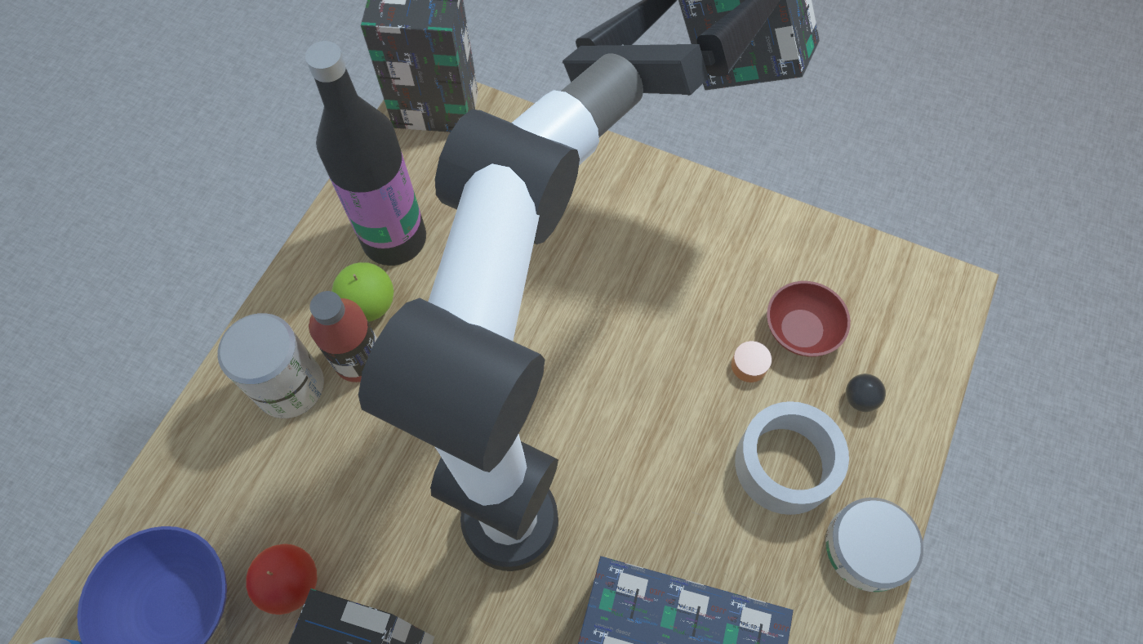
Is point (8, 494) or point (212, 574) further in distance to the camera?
point (8, 494)

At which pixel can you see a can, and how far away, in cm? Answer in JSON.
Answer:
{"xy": [271, 365], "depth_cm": 80.5}

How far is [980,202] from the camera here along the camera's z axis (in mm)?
2058

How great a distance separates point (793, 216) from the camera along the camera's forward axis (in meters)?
0.997

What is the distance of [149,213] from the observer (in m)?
2.064

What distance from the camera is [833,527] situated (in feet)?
2.685

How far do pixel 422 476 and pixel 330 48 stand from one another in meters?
0.421

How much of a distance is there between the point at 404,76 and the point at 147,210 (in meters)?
1.387

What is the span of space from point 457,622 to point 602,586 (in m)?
0.168

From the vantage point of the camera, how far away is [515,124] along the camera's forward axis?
60.1 cm

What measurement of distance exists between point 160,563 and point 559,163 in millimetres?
579

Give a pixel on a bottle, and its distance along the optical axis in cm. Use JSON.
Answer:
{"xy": [365, 163], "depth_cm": 80.3}

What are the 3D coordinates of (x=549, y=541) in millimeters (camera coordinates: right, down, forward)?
(-21, 209, 811)

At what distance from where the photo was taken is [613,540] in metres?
0.843

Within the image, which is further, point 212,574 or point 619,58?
point 212,574

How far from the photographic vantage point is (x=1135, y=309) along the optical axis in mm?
1935

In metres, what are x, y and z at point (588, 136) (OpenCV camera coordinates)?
(0.012, -0.134, 0.614)

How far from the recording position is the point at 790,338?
3.044 ft
